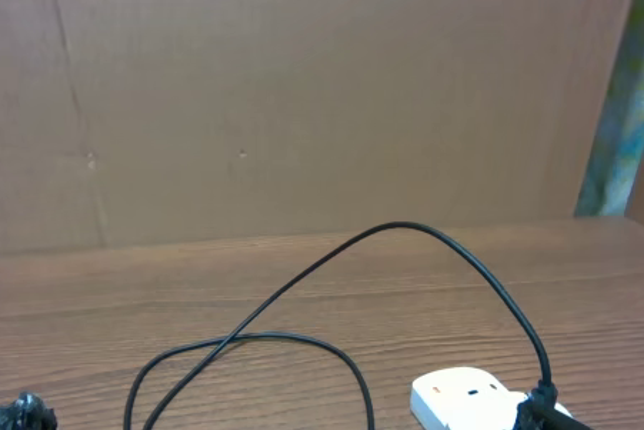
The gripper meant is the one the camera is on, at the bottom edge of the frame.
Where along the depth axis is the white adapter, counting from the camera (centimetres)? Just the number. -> 31.5
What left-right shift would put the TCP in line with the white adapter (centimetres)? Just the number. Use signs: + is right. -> 11.7
